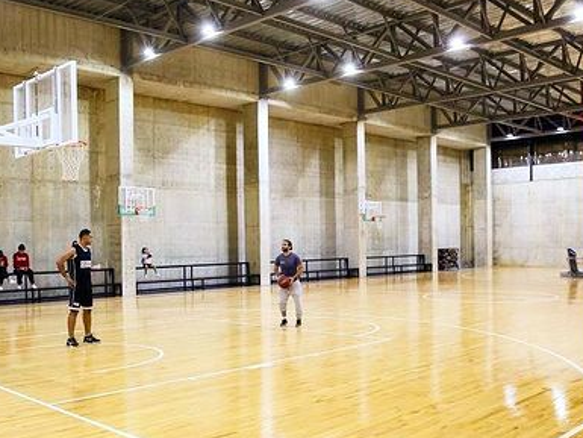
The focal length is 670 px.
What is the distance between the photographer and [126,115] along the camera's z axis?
1935cm

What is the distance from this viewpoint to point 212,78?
22031 mm

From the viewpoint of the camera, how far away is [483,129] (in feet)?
117

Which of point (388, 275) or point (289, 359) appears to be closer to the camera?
point (289, 359)

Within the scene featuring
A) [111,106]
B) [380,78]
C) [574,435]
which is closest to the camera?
[574,435]

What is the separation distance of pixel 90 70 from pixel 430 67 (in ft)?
38.3

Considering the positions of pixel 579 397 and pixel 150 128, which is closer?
pixel 579 397

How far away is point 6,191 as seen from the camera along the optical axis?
59.4 ft

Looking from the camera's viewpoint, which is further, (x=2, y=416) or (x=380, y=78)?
(x=380, y=78)

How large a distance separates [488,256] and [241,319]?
24118 mm

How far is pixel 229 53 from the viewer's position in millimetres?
21151

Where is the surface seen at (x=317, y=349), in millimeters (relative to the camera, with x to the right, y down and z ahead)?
(371, 1903, 9689)

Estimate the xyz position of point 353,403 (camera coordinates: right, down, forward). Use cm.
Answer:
(60, 179, 642)

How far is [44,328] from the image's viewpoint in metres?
12.5

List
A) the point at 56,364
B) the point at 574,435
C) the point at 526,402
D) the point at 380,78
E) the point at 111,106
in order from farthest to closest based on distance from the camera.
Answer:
the point at 380,78
the point at 111,106
the point at 56,364
the point at 526,402
the point at 574,435

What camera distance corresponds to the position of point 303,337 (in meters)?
10.9

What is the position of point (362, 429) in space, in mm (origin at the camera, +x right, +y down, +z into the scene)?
(593, 1762, 5536)

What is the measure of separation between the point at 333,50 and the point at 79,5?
8.91m

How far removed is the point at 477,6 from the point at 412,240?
1579 centimetres

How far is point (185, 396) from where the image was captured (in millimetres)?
6780

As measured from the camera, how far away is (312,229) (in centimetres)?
2735

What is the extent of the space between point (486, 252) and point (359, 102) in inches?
480

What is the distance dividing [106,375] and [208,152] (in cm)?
1622
